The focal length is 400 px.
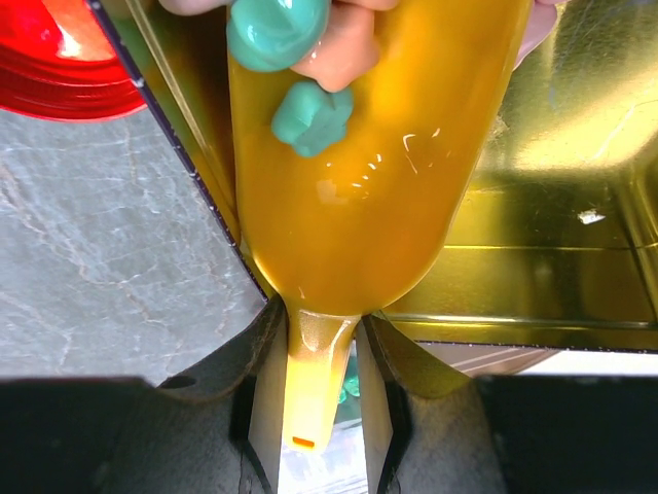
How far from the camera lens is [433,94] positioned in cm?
9.1

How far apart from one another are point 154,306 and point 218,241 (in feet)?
0.235

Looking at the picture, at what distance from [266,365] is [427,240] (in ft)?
0.179

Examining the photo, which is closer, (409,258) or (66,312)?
(409,258)

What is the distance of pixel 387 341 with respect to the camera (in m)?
0.102

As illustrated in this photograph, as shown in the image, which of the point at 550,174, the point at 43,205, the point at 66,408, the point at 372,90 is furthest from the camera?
the point at 550,174

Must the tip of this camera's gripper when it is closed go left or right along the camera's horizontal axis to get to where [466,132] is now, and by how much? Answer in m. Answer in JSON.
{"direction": "right", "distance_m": 0.035}

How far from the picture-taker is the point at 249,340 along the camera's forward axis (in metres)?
0.101

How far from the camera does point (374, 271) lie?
11.4 centimetres

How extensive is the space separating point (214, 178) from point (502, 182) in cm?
13.7

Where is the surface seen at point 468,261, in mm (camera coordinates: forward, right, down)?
(194, 68, 7)

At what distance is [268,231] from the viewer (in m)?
0.109

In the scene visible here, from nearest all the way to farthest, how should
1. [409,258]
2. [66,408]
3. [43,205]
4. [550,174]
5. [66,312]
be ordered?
[66,408]
[409,258]
[43,205]
[550,174]
[66,312]

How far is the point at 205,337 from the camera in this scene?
11.56 inches

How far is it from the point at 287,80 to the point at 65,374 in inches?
11.60

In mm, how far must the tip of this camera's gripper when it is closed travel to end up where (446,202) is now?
64

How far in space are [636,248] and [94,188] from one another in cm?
22.9

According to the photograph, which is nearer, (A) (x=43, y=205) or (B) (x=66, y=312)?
(A) (x=43, y=205)

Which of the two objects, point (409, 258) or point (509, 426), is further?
point (409, 258)

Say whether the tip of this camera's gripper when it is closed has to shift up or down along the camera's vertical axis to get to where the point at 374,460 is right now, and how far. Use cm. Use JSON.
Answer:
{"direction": "down", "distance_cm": 2.5}

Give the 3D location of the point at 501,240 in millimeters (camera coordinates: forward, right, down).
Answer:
(195, 85, -4)

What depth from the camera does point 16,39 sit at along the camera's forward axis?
9.6 cm

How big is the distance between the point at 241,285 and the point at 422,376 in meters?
0.175

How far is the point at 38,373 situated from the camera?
0.890ft

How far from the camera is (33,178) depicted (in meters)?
0.135

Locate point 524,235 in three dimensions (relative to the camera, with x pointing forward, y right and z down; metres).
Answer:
(0.194, 0.096, -0.006)

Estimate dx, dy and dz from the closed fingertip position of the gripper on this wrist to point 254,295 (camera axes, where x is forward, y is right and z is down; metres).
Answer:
(0.107, -0.044, 0.010)
